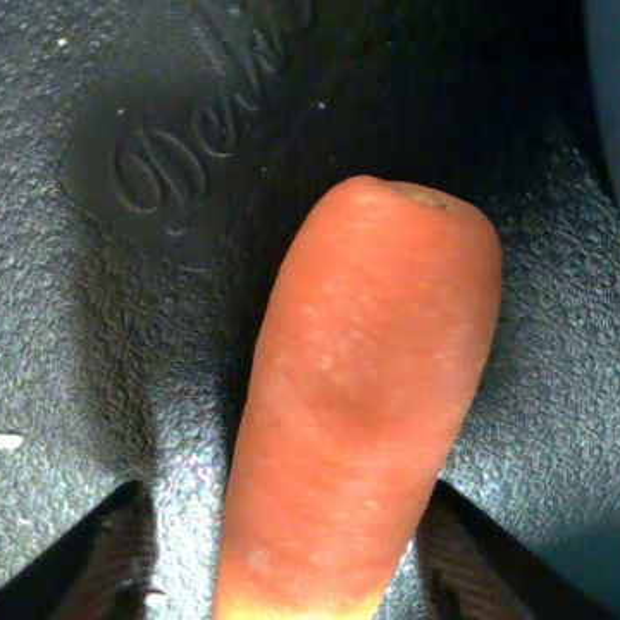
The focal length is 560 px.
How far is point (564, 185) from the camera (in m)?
0.087
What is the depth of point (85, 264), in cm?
9.0
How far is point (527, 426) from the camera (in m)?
0.100
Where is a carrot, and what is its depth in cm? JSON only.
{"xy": [374, 343], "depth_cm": 6.2}
